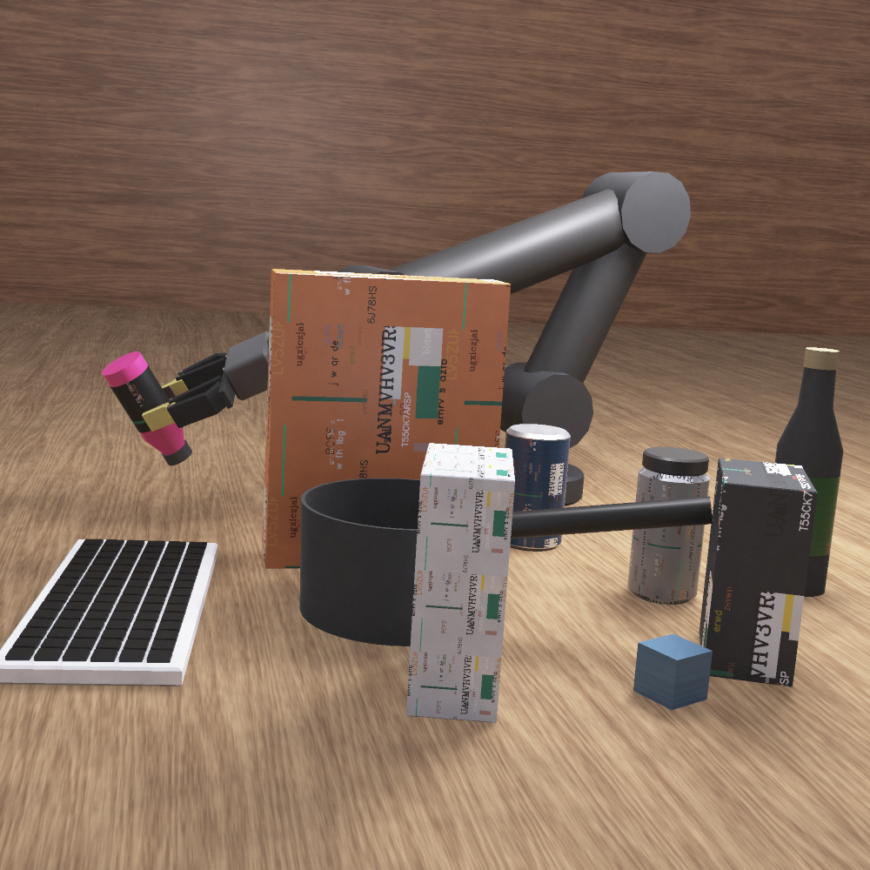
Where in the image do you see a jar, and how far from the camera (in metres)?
(668, 549), 1.003 metres

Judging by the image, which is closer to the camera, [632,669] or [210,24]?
[632,669]

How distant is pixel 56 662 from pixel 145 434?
0.450 metres

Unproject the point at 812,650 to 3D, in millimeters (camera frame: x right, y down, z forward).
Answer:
(310, 177, 928)

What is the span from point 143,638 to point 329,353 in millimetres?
320

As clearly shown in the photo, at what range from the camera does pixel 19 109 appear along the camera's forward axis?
128.31 inches

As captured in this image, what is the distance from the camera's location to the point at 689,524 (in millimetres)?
896

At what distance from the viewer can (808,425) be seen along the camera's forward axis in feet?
3.428

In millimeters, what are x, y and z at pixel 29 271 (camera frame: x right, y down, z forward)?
(-1206, -485, 3353)

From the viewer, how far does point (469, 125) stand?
3.555 meters

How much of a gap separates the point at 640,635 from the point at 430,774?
311mm

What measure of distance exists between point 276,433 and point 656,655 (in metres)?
0.407

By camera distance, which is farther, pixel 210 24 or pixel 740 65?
pixel 740 65

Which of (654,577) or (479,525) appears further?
(654,577)

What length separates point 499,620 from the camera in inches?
29.29

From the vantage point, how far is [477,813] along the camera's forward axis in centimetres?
64.1

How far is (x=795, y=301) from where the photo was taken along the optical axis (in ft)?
12.886

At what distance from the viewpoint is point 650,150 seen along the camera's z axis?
370.3 centimetres
